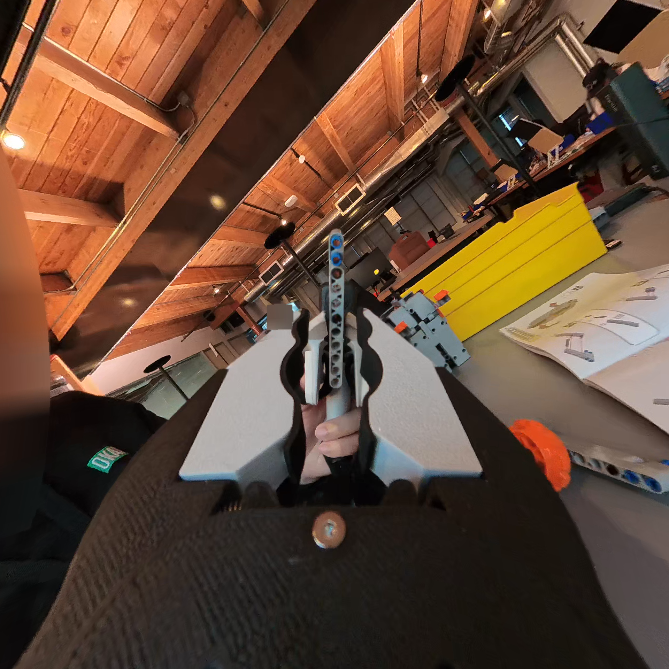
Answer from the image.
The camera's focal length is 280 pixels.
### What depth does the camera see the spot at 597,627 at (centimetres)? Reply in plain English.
The spot at 597,627 sits 4.3 centimetres from the camera.

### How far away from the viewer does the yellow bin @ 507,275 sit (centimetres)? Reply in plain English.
The distance from the camera to the yellow bin @ 507,275 is 40.2 centimetres.

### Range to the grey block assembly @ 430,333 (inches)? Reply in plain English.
The grey block assembly @ 430,333 sits 14.9 inches from the camera.

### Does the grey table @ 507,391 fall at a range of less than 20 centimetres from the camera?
no

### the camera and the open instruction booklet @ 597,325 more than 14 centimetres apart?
yes

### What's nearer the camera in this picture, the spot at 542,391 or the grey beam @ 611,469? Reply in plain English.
Looking at the spot at 542,391 and the grey beam @ 611,469, what sits nearer the lens is the grey beam @ 611,469.

